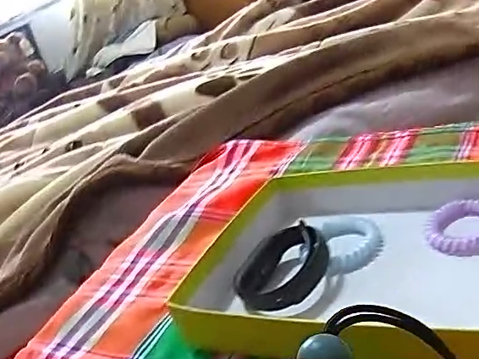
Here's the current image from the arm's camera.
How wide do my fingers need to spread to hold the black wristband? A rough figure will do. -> 60 mm
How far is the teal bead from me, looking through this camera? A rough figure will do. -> 120 mm
